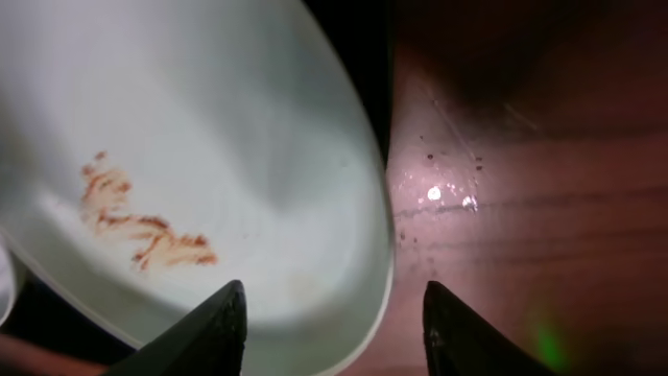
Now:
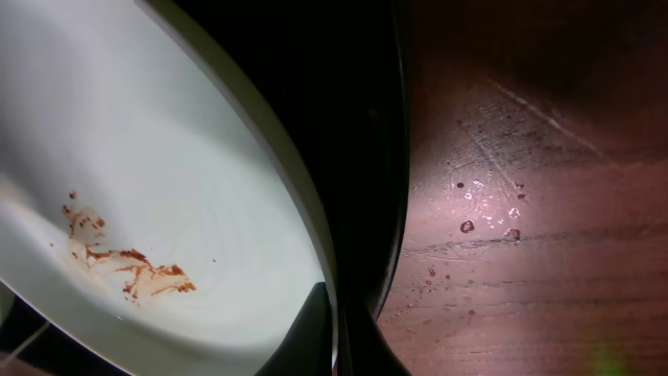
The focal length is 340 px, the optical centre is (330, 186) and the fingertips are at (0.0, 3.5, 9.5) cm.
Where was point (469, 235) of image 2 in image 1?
[435, 202]
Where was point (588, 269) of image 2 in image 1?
[529, 233]
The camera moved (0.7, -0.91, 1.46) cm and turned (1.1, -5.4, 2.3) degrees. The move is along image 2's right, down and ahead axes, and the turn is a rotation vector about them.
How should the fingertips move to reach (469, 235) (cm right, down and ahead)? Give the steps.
Match in image 1: (435, 202)
Lens distortion: small
With the camera's turn undone = (435, 202) rotated by (-1.1, 5.4, -2.3) degrees = (472, 204)
Shift in y = 204 − 235 = -31 px
Pixels from centre = 204 − 186 = 18 px
Depth = (focal length × move down − pixels from centre × move ahead) / shift = (340 × (-0.91) − 18 × 1.46) / (-31) = (-309.4 − 26.28) / (-31) = -335.68 / (-31) = 10.8 cm
Right of the camera = (x − centre x) × depth / focal length = (469 − 330) × 10.8 / 340 = 4.4 cm
Down from the camera = (y − centre y) × depth / focal length = (235 − 186) × 10.8 / 340 = 1.6 cm
Offset = (right, down, depth) − fingertips = (4.4, 1.6, 10.8) − (0.0, 3.5, 9.5) = (4.4, -1.9, 1.3) cm
Is that point where the fingertips would close? no
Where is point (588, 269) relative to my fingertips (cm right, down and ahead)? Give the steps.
Match in image 1: (529, 233)
Lens distortion: small
With the camera's turn undone = (529, 233) rotated by (-1.1, 5.4, -2.3) degrees = (577, 234)
Shift in y = 234 − 269 = -35 px
Pixels from centre = 234 − 186 = 48 px
Depth = (focal length × move down − pixels from centre × move ahead) / shift = (340 × (-0.91) − 48 × 1.46) / (-35) = (-309.4 − 70.08) / (-35) = -379.48 / (-35) = 10.8 cm
Right of the camera = (x − centre x) × depth / focal length = (588 − 330) × 10.8 / 340 = 8.2 cm
Down from the camera = (y − centre y) × depth / focal length = (269 − 186) × 10.8 / 340 = 2.6 cm
Offset = (right, down, depth) − fingertips = (8.2, 2.6, 10.8) − (0.0, 3.5, 9.5) = (8.2, -0.9, 1.3) cm
Is that point where the fingertips would close? no
